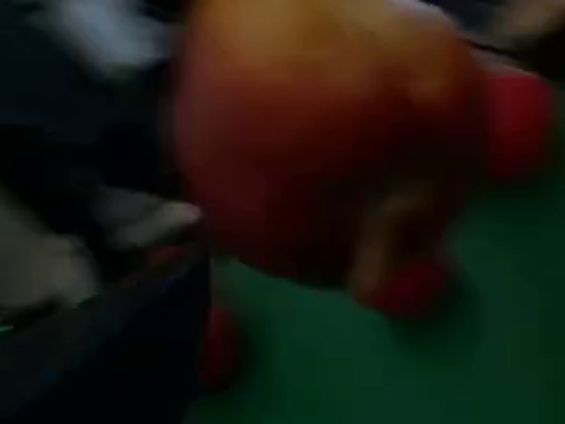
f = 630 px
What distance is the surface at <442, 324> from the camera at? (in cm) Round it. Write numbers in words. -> forty-one centimetres
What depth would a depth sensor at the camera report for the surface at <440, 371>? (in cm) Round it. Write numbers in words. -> thirty-eight centimetres
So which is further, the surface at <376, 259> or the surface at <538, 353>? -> the surface at <538, 353>
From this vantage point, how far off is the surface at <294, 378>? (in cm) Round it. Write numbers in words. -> forty-six centimetres
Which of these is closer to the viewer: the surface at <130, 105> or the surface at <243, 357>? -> the surface at <130, 105>
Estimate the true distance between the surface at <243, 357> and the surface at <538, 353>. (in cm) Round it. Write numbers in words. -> twenty-four centimetres
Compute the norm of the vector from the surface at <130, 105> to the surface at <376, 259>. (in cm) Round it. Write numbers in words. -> thirteen centimetres
